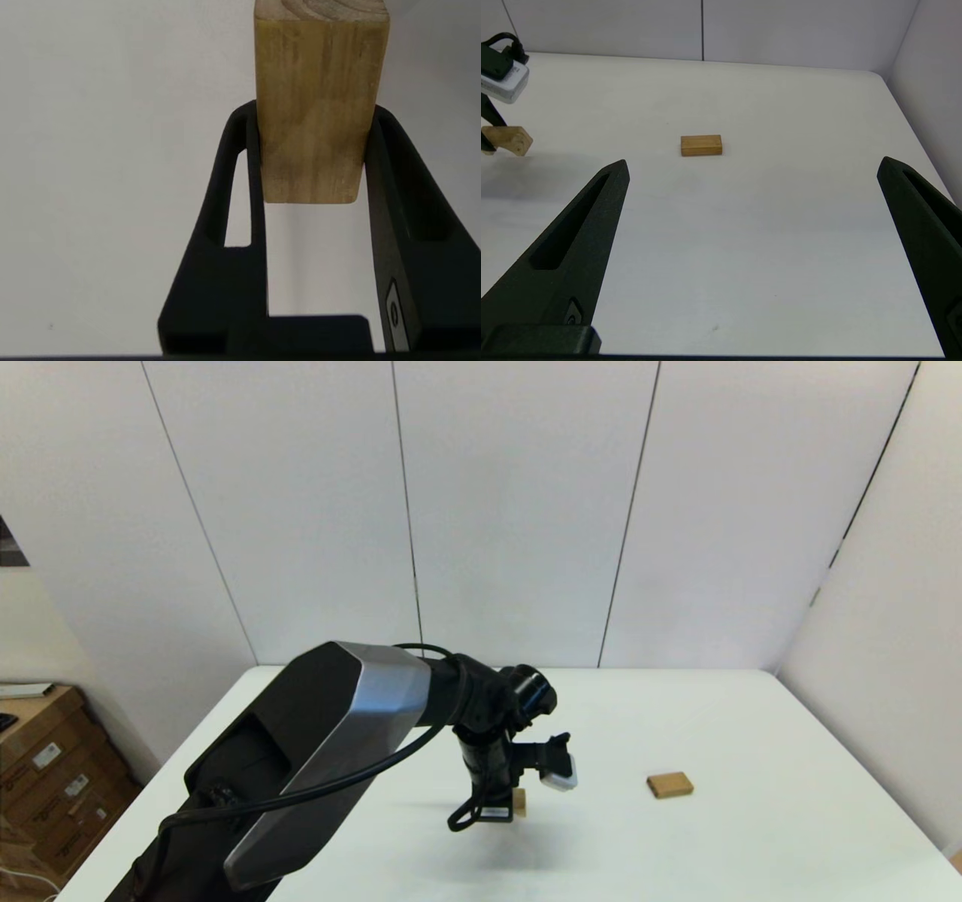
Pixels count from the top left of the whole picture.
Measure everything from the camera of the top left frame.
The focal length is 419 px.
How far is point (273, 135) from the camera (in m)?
0.108
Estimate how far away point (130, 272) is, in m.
0.241
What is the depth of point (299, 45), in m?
0.092
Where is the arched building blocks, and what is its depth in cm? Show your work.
Location: (320, 89)
Endpoints: (256, 87), (378, 87)
Apparent span = 378 - 256 = 122 px
True span ≈ 2.9 cm
Distance from the camera = focal length * true span / apparent span = 419 * 2.9 / 122 = 10.0 cm
